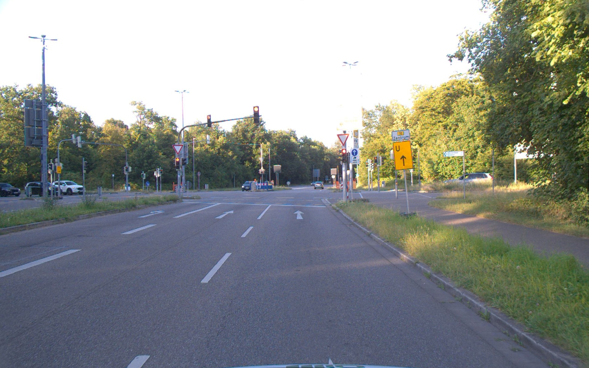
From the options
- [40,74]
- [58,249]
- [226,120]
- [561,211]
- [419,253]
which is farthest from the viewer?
[40,74]

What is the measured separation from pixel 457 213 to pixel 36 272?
15061 millimetres

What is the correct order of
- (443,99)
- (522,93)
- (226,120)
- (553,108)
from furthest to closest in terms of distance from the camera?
(443,99) > (226,120) > (522,93) > (553,108)

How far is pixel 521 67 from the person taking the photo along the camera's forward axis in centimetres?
1773

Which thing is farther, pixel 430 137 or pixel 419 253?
pixel 430 137

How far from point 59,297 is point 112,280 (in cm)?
116

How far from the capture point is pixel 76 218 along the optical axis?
58.4 ft

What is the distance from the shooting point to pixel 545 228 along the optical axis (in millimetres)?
12859

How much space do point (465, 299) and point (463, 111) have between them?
64263 mm

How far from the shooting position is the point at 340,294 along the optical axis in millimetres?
6623

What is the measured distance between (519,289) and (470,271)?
55.2 inches

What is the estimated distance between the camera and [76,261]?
30.3ft

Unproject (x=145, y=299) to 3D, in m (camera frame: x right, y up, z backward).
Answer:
(-1.96, -1.44, -6.32)

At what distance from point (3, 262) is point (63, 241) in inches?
119

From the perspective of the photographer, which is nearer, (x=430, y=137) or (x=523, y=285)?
(x=523, y=285)

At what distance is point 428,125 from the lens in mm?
77996

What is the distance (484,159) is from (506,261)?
58.1 m

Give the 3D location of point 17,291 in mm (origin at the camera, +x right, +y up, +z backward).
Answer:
(-3819, -1430, -6725)

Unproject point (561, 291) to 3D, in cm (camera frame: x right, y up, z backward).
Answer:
(302, -121, -570)

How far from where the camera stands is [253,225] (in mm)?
16542

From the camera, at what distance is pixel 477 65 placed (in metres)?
17.9

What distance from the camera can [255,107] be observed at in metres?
34.3

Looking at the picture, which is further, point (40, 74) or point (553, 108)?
point (40, 74)
